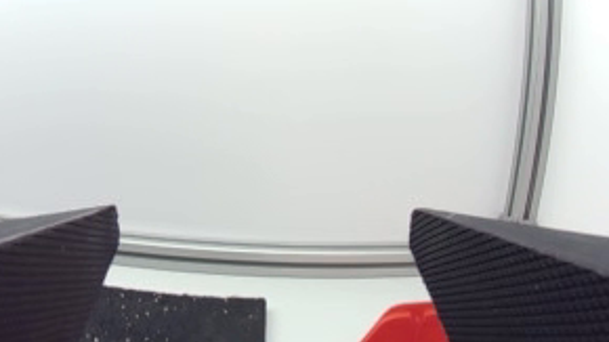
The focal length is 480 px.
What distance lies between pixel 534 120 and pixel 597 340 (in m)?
0.641

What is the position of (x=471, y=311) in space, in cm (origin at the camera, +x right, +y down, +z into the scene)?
(3.4, 2.9, 9.0)

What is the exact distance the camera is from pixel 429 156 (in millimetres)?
667

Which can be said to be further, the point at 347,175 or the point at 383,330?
the point at 347,175

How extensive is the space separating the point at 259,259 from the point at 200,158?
0.160m

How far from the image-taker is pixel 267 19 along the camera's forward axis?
1.961ft

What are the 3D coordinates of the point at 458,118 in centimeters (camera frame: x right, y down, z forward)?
(22.0, -7.0, 65.4)

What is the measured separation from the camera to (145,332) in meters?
0.467

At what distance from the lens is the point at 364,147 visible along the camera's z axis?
25.88 inches

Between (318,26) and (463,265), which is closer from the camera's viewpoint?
(463,265)

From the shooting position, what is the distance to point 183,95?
0.618 m

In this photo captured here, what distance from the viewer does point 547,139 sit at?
24.53 inches

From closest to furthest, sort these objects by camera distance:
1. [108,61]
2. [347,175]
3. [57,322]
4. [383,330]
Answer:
[57,322]
[383,330]
[108,61]
[347,175]

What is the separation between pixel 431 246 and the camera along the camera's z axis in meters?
0.107

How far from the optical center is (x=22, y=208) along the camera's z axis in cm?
64.7

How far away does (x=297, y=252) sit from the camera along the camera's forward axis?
25.51 inches

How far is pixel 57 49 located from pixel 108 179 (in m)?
0.199

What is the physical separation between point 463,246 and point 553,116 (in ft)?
2.030

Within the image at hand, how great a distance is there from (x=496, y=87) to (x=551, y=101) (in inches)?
3.34

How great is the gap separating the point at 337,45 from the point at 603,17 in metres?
0.354

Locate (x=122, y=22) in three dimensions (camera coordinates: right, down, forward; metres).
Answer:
(-0.243, -0.195, 0.582)

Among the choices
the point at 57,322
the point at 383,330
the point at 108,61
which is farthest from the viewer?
the point at 108,61
